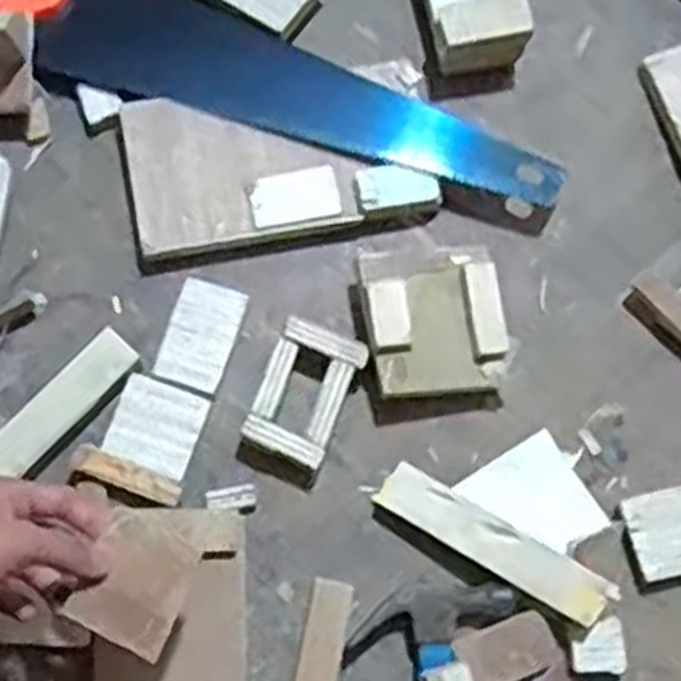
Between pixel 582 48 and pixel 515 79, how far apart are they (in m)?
0.060

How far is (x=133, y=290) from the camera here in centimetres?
72.4

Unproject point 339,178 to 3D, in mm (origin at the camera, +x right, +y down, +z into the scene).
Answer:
(-3, -115, 730)

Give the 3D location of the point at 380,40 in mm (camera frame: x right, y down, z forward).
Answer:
(29, -232, 802)

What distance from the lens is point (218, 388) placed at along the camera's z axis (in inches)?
27.44

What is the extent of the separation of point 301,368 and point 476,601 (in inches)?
7.72

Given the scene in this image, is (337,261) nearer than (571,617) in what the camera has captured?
No

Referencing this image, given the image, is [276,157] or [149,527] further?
[276,157]

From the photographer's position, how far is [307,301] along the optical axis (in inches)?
28.72

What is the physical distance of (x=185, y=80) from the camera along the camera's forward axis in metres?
0.762

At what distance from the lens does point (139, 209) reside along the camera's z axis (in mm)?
729

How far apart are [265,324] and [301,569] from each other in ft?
0.580

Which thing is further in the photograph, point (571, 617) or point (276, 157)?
point (276, 157)

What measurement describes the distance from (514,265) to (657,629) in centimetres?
27.1

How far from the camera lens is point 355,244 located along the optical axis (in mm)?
738

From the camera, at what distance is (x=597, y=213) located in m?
0.768

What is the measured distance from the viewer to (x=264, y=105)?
2.503 ft

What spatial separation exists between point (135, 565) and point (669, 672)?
1.175ft

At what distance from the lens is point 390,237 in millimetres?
744

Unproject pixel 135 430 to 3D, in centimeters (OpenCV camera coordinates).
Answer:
(-14.2, 6.2, 67.7)
